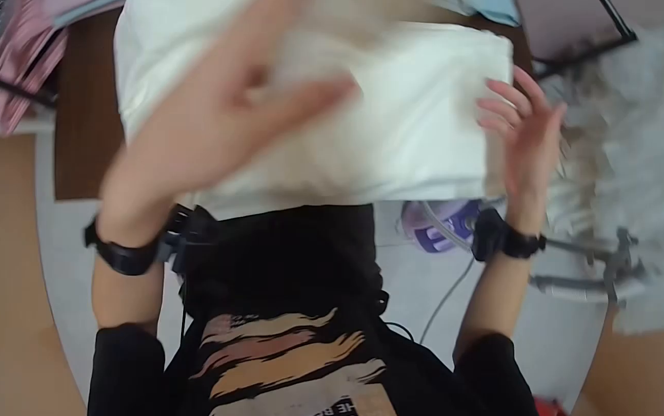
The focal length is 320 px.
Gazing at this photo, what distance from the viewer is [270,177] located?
14.73 inches

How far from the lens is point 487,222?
0.36 meters

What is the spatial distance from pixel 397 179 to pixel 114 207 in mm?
326

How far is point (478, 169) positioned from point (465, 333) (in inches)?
9.47

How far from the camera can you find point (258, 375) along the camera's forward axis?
0.24m

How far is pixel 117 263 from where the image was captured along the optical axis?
0.18 m

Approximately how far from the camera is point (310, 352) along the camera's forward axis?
290mm

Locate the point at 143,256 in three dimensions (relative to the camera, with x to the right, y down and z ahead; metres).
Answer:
(-0.129, 0.035, 0.188)

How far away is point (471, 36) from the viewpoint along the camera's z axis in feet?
1.20

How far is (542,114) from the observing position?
0.29 metres

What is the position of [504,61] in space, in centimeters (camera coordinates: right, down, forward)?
(26.0, -21.1, 37.8)

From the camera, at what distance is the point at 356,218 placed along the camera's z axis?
58.4 centimetres

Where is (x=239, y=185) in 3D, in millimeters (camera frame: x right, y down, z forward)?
(-116, -27, 380)

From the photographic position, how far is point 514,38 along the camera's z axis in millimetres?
400
